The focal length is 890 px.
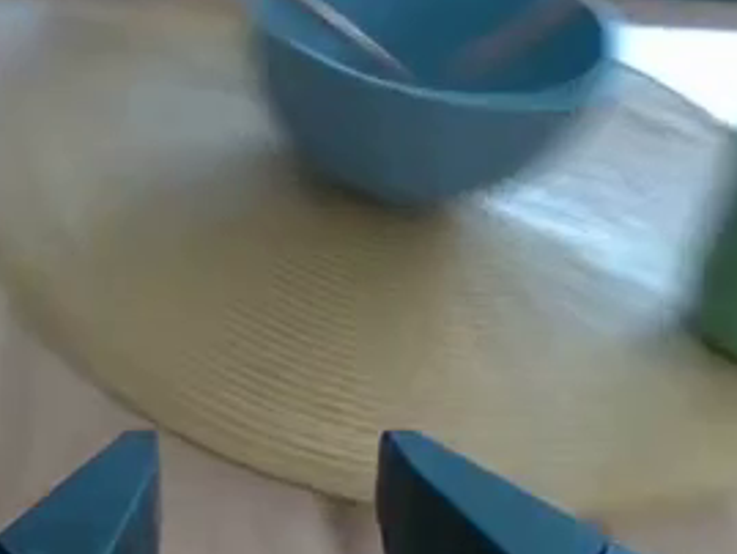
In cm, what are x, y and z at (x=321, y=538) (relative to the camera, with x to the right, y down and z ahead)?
(-1.4, 7.4, 25.0)

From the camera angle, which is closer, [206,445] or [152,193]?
[206,445]

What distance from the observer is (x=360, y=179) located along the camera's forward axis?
34.7 cm

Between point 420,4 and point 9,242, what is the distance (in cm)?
21.6

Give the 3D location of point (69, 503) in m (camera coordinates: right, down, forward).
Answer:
(-0.028, 0.021, 0.078)

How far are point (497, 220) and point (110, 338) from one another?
0.173 metres

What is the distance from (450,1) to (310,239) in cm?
14.0

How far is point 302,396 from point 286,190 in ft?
0.373

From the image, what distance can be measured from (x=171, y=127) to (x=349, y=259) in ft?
0.358

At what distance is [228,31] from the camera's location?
473mm

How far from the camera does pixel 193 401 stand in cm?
27.4

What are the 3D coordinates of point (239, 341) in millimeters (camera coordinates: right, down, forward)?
(-44, 22, 299)

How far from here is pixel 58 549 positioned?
69 millimetres

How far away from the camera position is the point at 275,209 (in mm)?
359

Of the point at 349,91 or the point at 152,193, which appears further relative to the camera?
the point at 152,193

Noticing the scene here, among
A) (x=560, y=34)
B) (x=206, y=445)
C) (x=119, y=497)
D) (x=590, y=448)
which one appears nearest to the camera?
(x=119, y=497)

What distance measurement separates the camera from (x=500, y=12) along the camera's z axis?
1.349ft

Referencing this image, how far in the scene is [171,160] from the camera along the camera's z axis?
1.220ft

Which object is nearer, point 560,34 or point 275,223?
point 275,223

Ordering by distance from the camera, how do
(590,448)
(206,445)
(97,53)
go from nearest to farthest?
(206,445) < (590,448) < (97,53)

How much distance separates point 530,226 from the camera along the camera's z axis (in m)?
0.386

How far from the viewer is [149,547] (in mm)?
88

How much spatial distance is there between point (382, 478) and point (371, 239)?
0.830ft
